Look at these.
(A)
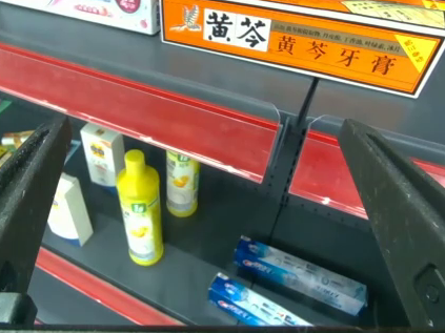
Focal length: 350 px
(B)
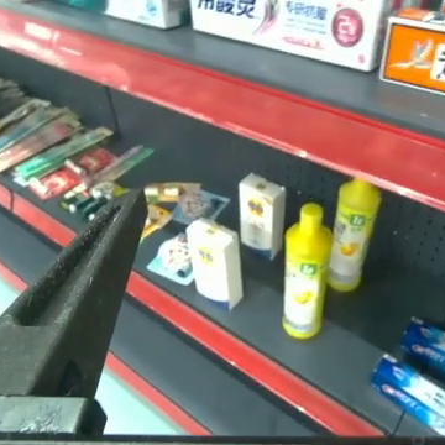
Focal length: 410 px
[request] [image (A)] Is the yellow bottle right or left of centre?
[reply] left
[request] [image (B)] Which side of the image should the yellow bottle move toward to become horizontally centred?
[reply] left
